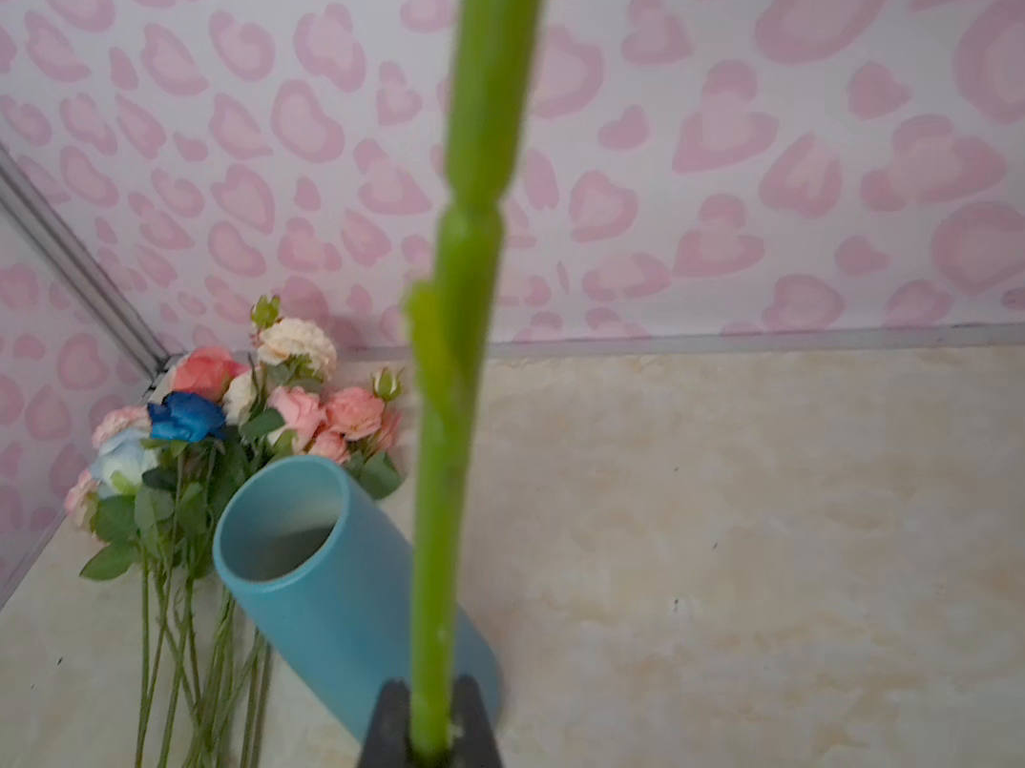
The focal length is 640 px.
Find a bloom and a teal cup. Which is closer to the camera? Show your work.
Bloom: pixel (290, 338), depth ≈ 59.5 cm
Teal cup: pixel (303, 521), depth ≈ 33.7 cm
Depths: 33.7 < 59.5
Closer to the camera: teal cup
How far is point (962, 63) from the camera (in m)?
0.386
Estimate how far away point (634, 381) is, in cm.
55.6
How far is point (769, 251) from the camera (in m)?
0.507
